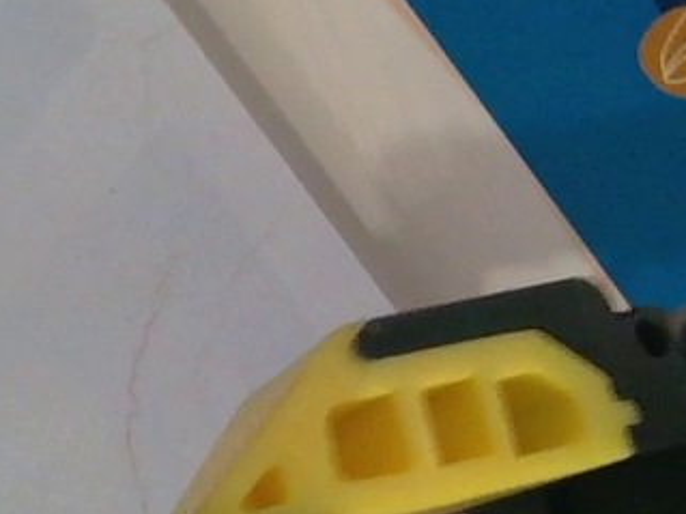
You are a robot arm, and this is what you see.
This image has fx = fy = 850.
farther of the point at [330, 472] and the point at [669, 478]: point at [669, 478]
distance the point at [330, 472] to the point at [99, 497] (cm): 30
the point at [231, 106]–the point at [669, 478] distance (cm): 55
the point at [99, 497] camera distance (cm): 38
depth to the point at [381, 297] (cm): 65
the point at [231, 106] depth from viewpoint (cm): 65
